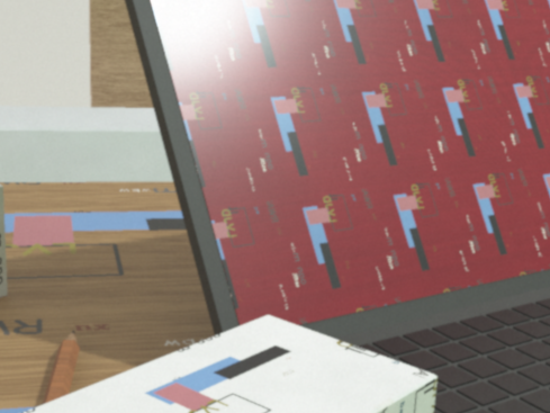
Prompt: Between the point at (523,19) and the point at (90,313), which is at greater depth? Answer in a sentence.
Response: Measured from the camera, the farther of the point at (523,19) and the point at (90,313) is the point at (523,19).

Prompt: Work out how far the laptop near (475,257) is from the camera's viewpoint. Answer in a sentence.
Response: The laptop near (475,257) has a depth from the camera of 52.7 cm.

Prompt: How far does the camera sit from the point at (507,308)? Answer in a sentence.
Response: Measured from the camera, the point at (507,308) is 51.0 cm away.

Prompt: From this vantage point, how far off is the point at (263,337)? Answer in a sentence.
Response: As far as I can tell, the point at (263,337) is 30.6 cm from the camera.

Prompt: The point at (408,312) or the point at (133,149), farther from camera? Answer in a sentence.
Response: Given the point at (408,312) and the point at (133,149), the farther one from the lens is the point at (133,149).

